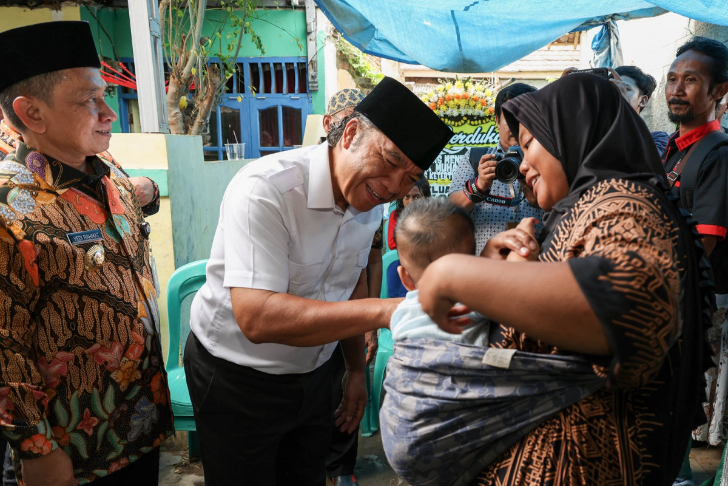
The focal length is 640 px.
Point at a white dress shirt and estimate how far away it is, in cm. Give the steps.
Pixel: (279, 253)
Opposite edges: (236, 362), (325, 144)
Apparent size = √((325 − 236)² + (362 − 144)²) = 235 px
Physical size ≈ 57.8 cm
Distance from the camera = focal length × physical size / apparent size = 640 × 57.8 / 235 = 157.4 cm
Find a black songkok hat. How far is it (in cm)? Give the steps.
Pixel: (406, 121)
Opposite edges: (372, 90), (439, 153)
Apparent size = √((439 − 372)² + (153 − 90)²) = 92 px
Physical size ≈ 21.8 cm
Distance from the camera = focal length × physical size / apparent size = 640 × 21.8 / 92 = 151.7 cm
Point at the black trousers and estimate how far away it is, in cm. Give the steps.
Pixel: (341, 438)
Opposite edges: (338, 347), (342, 475)
Apparent size = √((342 − 338)² + (475 − 347)²) = 128 px
Physical size ≈ 47.1 cm
Distance from the camera = focal length × physical size / apparent size = 640 × 47.1 / 128 = 235.5 cm
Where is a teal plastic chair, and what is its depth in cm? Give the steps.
Pixel: (174, 368)
Opposite edges: (181, 266), (190, 457)
Apparent size = √((190 − 181)² + (457 − 266)²) = 191 px
Physical size ≈ 70.7 cm
Distance from the camera = focal length × physical size / apparent size = 640 × 70.7 / 191 = 236.9 cm
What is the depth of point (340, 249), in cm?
164.1
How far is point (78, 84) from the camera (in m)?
1.588
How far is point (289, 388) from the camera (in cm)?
163.7
